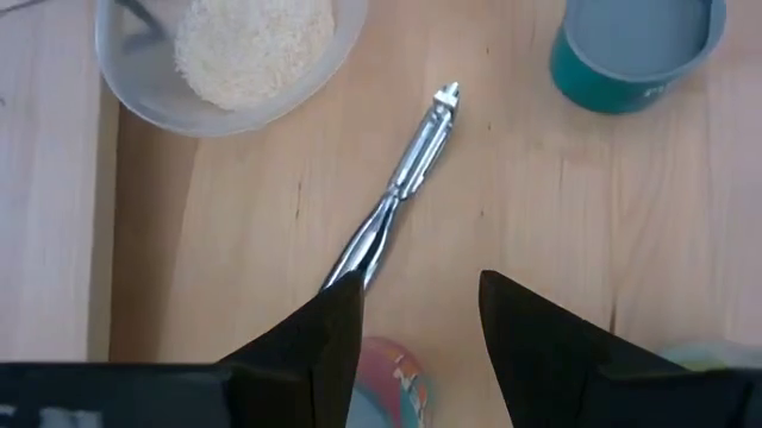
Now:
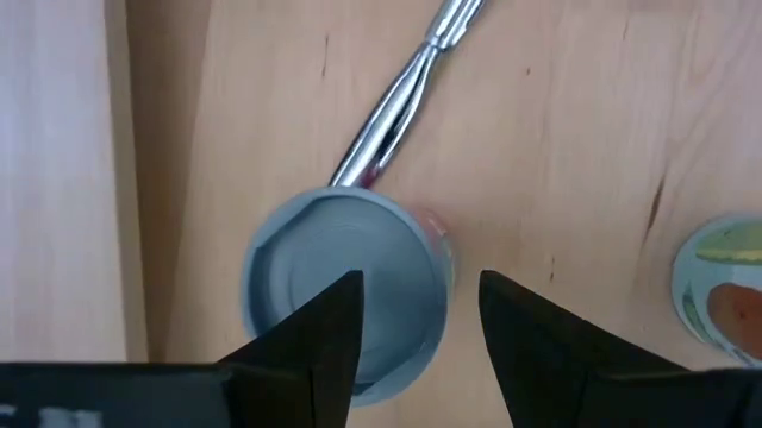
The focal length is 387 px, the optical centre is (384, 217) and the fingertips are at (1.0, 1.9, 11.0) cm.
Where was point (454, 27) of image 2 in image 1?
[412, 178]
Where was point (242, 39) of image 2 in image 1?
[222, 187]
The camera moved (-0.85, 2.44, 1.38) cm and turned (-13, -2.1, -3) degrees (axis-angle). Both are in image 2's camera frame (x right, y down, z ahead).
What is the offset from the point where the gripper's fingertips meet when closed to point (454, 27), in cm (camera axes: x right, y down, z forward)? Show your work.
Match in image 1: (412, 178)
Lens distortion: small
Without the rotation = (412, 178) rotated by (13, 2.1, 3) degrees = (433, 87)
Shift in y = 87 - 27 = 60 px
Pixels from centre = 87 - 217 = -130 px
Depth = (focal length * move down - pixels from centre * move ahead) / shift = (387 * 2.44 - (-130) * 1.38) / 60 = (944.28 - (-179.4)) / 60 = 1123.68 / 60 = 18.7 cm
Right of the camera = (x - centre x) * depth / focal length = (454 - 384) * 18.7 / 387 = 3.4 cm
Down from the camera = (y - centre y) * depth / focal length = (27 - 217) * 18.7 / 387 = -9.2 cm
From the fingertips = (right, down, depth) - fingertips = (3.4, -9.2, 18.7) - (1.0, 1.9, 11.0) = (2.4, -11.1, 7.7) cm
Would the fingertips close on that exact spot? no
